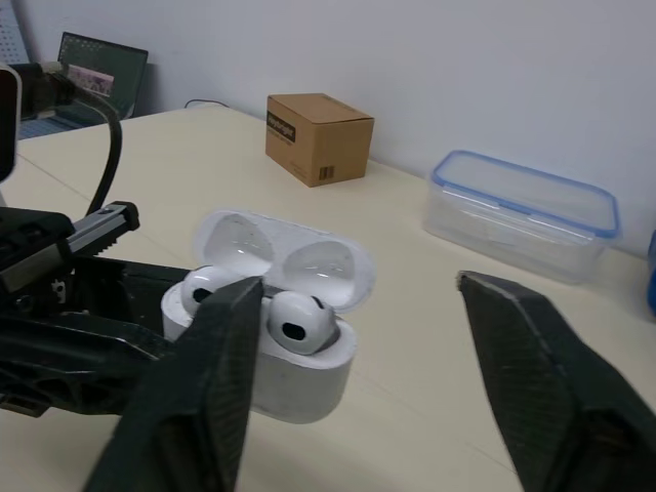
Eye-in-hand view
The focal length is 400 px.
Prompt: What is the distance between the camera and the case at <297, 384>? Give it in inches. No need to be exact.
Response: approximately 4 in

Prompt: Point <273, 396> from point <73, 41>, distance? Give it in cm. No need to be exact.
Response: approximately 122 cm

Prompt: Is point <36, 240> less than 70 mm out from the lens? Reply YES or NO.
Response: NO

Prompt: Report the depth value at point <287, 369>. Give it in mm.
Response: approximately 95 mm

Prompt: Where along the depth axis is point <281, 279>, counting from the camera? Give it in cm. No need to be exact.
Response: approximately 11 cm

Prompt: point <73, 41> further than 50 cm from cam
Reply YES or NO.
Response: YES

